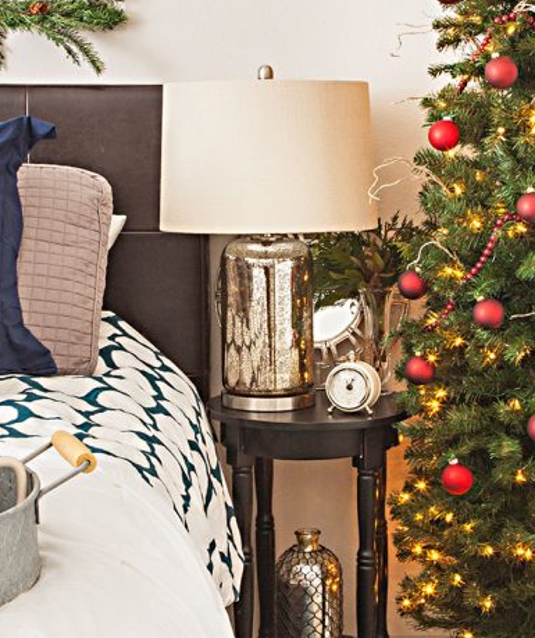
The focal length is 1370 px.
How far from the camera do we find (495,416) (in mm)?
2632

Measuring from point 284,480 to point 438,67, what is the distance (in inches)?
39.5

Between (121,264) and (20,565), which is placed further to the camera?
(121,264)

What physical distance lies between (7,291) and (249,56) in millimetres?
916

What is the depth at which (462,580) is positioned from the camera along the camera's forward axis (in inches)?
106

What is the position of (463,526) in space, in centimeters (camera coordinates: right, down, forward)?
(37, 39, 266)

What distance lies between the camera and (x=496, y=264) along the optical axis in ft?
8.53

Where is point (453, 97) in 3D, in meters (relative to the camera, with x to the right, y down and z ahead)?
(0.35, -0.42, 2.63)

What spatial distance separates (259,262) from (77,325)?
1.33ft

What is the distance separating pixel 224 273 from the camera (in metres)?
2.72

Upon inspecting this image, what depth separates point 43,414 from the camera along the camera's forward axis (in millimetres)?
2029

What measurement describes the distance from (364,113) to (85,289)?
25.9 inches

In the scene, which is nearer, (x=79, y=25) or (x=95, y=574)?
(x=95, y=574)

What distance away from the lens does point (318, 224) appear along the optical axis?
2585mm

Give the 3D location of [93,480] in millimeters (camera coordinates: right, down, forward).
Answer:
(-218, 202, 1716)

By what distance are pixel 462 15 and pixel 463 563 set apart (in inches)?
41.7

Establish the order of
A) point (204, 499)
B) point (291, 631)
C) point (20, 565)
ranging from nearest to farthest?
point (20, 565) → point (204, 499) → point (291, 631)

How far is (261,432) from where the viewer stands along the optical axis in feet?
8.68

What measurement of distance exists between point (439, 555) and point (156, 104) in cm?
110

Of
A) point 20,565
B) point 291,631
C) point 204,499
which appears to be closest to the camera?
point 20,565

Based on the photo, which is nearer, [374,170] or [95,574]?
[95,574]

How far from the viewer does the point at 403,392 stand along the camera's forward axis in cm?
273

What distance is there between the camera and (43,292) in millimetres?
2473
